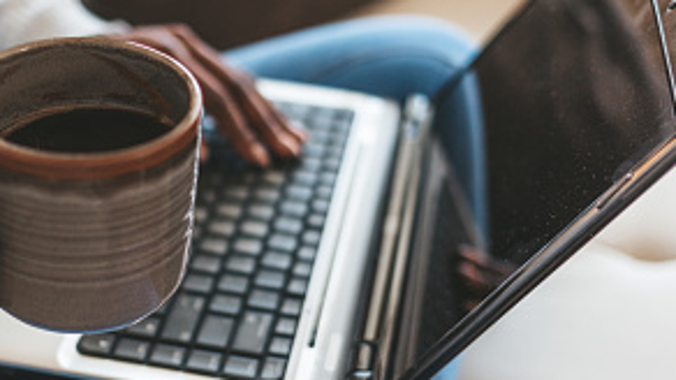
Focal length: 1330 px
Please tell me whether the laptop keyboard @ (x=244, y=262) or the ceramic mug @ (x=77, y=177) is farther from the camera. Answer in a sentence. Looking at the laptop keyboard @ (x=244, y=262) and the ceramic mug @ (x=77, y=177), the one further back is the laptop keyboard.
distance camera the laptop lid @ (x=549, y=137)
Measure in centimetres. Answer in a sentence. From the viewpoint of this photo, the laptop lid @ (x=549, y=137) is 59.7 centimeters away.
